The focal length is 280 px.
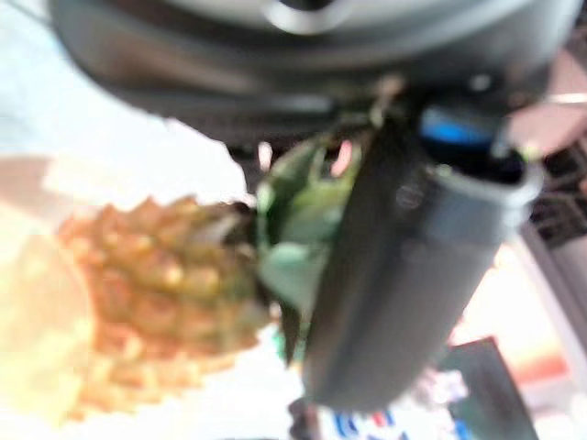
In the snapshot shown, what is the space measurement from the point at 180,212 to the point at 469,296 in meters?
0.10

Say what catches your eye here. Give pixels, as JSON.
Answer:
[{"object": "fruit", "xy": [156, 276]}]

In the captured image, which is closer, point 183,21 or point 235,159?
point 183,21

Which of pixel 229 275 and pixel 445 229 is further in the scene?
pixel 229 275

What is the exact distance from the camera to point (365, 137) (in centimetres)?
6.8

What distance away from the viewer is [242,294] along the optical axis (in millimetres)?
103

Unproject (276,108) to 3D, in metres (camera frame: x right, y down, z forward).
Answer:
(-0.006, -0.023, 0.051)

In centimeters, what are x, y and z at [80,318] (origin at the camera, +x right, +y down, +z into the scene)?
(-7.6, 3.0, 9.4)

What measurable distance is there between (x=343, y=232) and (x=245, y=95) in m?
0.04

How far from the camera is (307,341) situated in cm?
8.5

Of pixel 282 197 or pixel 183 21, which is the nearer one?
pixel 183 21

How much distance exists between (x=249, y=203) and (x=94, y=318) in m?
0.07

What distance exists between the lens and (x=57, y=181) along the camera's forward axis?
0.553 ft

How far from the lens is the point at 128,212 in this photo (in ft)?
0.38

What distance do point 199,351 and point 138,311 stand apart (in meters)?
0.03

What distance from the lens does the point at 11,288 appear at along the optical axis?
0.302 ft

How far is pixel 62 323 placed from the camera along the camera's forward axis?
3.64 inches

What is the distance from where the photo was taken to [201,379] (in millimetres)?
108
